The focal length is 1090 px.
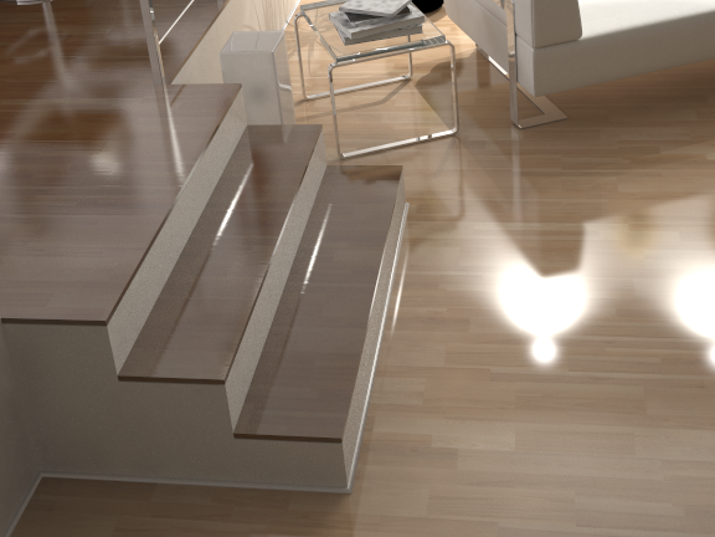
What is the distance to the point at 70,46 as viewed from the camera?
3.83 metres

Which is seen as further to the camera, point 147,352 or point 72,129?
point 72,129

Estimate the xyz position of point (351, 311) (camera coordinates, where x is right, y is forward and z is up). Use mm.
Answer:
(-15, 2928, -106)

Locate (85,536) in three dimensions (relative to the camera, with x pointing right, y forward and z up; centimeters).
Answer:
(-61, 261, -58)

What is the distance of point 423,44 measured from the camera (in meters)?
3.74

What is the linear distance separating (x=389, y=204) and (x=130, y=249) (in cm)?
92

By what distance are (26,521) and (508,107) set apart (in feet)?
7.51

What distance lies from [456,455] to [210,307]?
676mm

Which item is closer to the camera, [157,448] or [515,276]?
[157,448]

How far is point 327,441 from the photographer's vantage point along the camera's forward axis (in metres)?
2.57

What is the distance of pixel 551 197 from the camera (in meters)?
3.58

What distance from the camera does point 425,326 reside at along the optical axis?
310cm

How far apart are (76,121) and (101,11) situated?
96 centimetres

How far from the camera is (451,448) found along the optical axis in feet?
8.93

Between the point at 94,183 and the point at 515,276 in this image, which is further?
the point at 515,276

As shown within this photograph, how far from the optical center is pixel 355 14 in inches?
148

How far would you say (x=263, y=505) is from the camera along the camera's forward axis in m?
2.63

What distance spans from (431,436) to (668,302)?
2.66 ft

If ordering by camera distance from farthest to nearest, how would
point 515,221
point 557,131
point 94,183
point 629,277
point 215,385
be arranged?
point 557,131 → point 515,221 → point 629,277 → point 94,183 → point 215,385

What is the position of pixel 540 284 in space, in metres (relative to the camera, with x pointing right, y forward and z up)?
(0.52, 3.21, -0.04)

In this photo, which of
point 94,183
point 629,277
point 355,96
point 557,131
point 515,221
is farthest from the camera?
point 355,96

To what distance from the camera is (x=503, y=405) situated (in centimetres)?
282

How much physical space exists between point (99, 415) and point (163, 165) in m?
0.73
